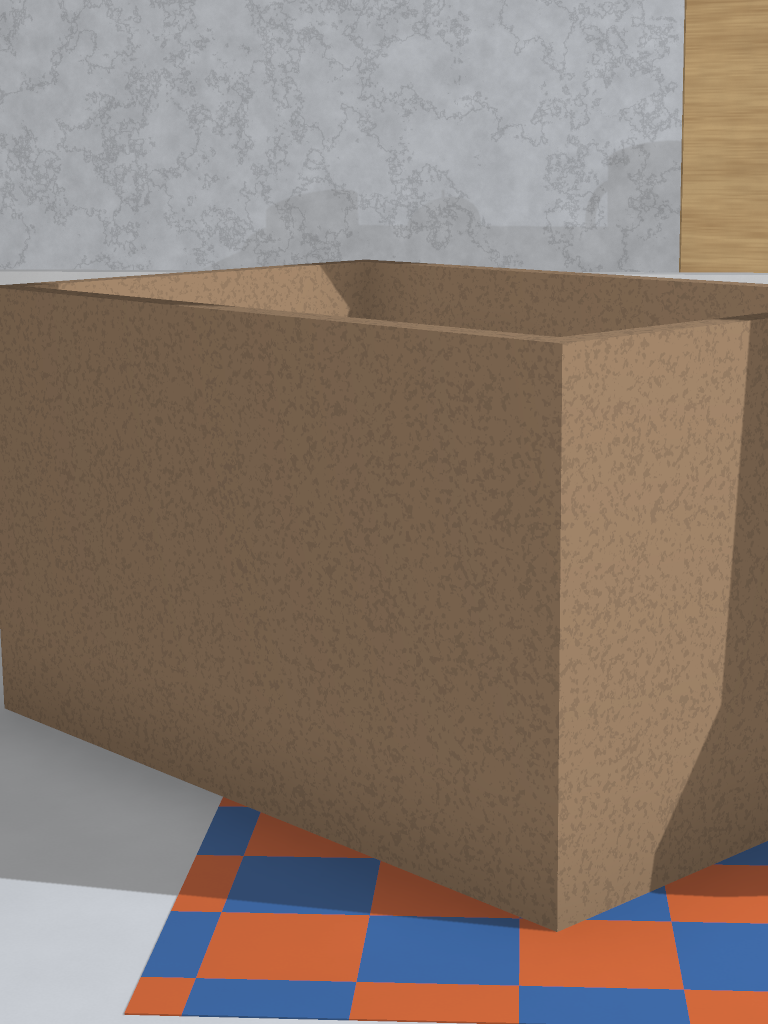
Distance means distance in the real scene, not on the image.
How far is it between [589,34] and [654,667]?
10.899ft

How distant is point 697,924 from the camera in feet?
1.774

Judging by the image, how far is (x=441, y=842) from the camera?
0.568 meters

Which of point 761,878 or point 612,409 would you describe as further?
point 761,878

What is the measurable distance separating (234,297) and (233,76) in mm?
3303

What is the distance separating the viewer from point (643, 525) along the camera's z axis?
1.763 ft

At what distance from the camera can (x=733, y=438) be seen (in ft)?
1.840

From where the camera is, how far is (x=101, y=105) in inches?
161.03

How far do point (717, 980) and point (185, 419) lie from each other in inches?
10.18

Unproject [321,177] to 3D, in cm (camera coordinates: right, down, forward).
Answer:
(-13.3, -71.0, 395.0)

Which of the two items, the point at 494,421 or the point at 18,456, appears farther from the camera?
the point at 18,456

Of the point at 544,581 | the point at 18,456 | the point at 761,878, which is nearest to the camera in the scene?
the point at 544,581

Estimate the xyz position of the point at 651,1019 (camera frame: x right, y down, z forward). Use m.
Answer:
(0.069, 0.132, 0.483)

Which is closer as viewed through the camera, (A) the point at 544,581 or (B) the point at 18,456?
(A) the point at 544,581

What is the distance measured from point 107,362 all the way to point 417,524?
0.163 metres

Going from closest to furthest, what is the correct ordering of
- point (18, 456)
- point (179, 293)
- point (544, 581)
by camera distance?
point (544, 581), point (18, 456), point (179, 293)

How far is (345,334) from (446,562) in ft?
0.254

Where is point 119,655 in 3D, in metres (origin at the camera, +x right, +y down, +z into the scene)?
(-0.097, 0.053, 0.685)

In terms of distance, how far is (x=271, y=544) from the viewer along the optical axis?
60.9cm

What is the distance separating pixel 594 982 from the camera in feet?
1.655

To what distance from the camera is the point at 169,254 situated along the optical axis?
410.3 cm

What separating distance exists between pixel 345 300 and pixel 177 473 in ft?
0.701

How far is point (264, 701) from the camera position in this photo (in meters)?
0.624
